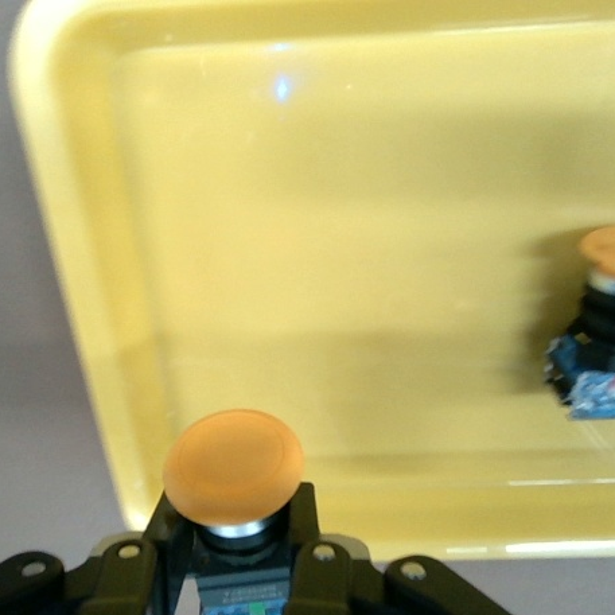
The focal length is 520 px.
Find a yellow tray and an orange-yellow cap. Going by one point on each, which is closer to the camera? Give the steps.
Yellow tray: pixel (320, 207), depth ≈ 21.5 cm
Orange-yellow cap: pixel (234, 467), depth ≈ 14.1 cm
Comparison: 14.1 < 21.5
Closer: orange-yellow cap
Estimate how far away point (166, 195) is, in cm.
21.3
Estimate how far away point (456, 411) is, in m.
0.259
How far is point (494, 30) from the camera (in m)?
0.184
